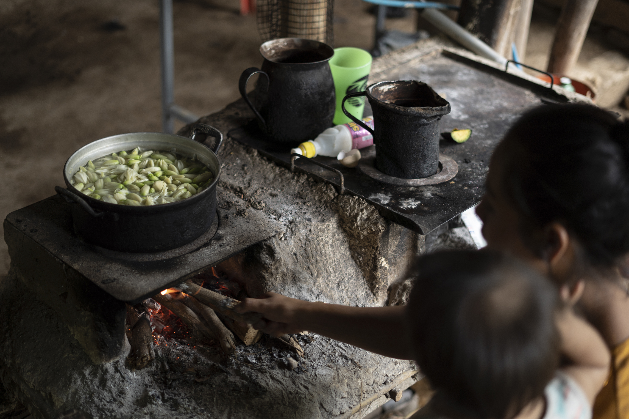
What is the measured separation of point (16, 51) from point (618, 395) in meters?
5.93

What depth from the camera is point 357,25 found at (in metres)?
6.56

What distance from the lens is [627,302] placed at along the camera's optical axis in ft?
4.01

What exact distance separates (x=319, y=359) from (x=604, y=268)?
96cm

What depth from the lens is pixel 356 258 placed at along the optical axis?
1966 millimetres

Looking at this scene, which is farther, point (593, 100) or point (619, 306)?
point (593, 100)

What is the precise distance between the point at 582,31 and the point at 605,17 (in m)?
1.66

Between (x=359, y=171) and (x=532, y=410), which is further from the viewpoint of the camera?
(x=359, y=171)

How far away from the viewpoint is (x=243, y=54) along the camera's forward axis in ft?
19.1

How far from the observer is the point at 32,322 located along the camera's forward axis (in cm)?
177

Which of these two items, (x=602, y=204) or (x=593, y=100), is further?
(x=593, y=100)

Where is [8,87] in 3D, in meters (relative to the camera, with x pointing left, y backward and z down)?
(2.77, -4.89, -1.11)

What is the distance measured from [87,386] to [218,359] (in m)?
0.39

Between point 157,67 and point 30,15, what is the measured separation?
1775 mm

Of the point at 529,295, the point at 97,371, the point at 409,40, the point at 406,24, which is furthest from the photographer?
the point at 406,24

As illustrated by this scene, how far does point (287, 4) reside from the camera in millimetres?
2998

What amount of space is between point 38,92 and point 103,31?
1.52 metres

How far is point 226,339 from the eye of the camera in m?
1.75

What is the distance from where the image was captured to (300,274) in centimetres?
183

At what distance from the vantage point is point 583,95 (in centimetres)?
265

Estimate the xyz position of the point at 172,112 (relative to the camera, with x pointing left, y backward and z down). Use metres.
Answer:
(0.94, -3.57, -0.65)

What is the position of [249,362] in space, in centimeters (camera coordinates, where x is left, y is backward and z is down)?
(21, -174, 49)

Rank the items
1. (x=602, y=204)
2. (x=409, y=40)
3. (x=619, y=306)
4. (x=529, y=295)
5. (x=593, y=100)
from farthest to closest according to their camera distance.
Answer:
1. (x=409, y=40)
2. (x=593, y=100)
3. (x=619, y=306)
4. (x=602, y=204)
5. (x=529, y=295)
